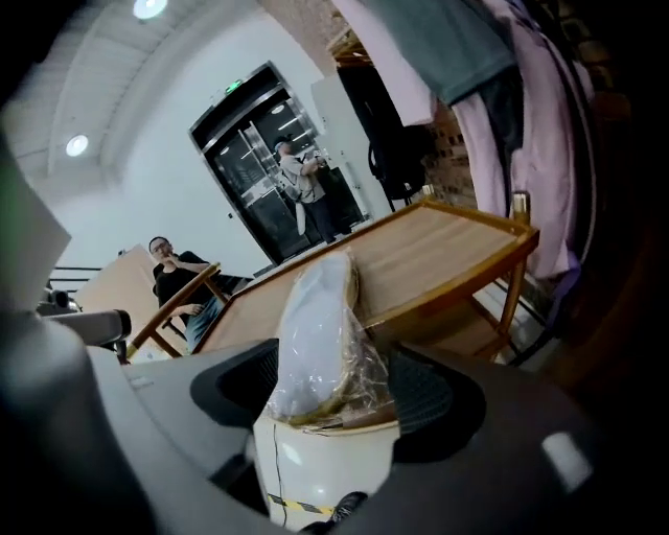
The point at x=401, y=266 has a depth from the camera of 20.7 cm.
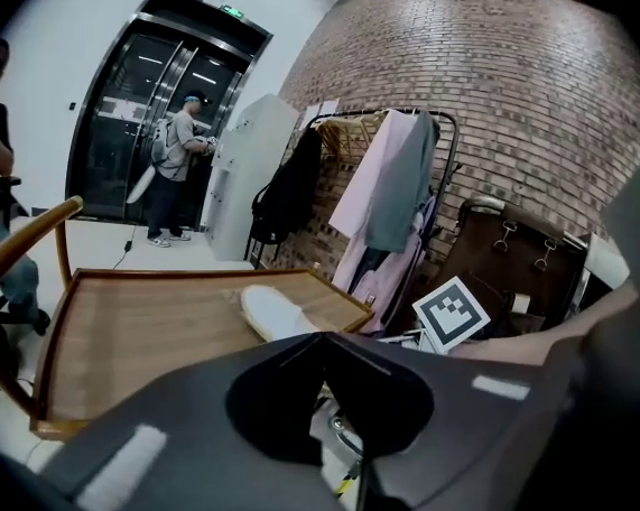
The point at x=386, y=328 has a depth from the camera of 55.2 cm.
